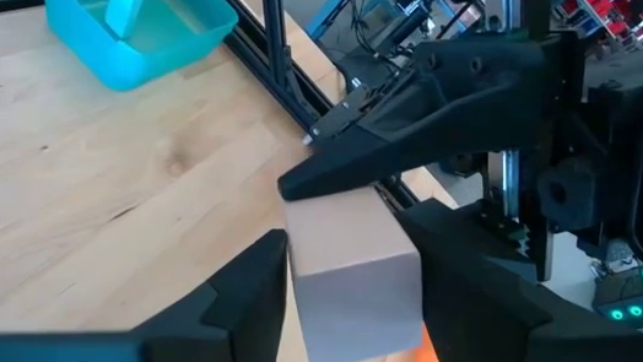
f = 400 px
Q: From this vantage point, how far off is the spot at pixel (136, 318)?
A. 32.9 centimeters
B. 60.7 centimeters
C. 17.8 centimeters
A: A
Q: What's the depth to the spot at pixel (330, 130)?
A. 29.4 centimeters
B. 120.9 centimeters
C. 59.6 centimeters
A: C
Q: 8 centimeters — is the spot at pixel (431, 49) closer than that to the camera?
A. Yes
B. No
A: B
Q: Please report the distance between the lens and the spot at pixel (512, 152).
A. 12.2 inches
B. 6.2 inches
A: B
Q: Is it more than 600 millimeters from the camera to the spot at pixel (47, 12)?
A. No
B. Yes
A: A
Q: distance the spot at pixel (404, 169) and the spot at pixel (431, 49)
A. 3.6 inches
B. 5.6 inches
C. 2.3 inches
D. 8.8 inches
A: C
